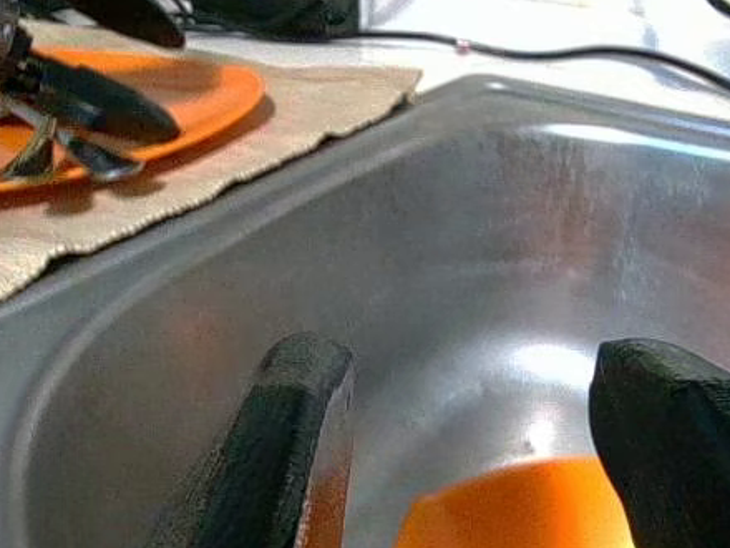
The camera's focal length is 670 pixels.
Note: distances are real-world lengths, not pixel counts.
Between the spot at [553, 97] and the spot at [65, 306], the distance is 29 centimeters.
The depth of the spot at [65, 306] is 22 centimeters.
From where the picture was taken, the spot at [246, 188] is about 29 centimeters away.
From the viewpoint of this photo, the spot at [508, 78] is 42 centimeters away.
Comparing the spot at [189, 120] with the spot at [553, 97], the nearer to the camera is the spot at [189, 120].
